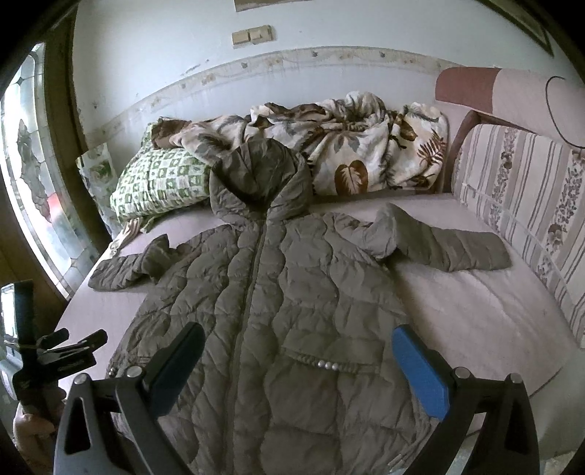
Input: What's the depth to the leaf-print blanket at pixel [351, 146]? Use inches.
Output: 25.9 in.
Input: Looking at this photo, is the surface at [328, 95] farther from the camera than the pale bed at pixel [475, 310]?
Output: Yep.
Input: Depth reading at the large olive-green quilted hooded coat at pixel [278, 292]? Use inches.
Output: 15.6 in.
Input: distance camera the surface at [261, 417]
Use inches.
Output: 8.7 in.
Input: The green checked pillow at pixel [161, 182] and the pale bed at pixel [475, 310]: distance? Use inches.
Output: 36.7 in.
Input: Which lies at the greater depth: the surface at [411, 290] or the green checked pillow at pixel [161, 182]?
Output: The green checked pillow at pixel [161, 182].
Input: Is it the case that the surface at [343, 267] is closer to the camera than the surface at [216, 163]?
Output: Yep.
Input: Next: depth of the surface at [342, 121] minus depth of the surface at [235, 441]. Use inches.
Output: 19.9 in.
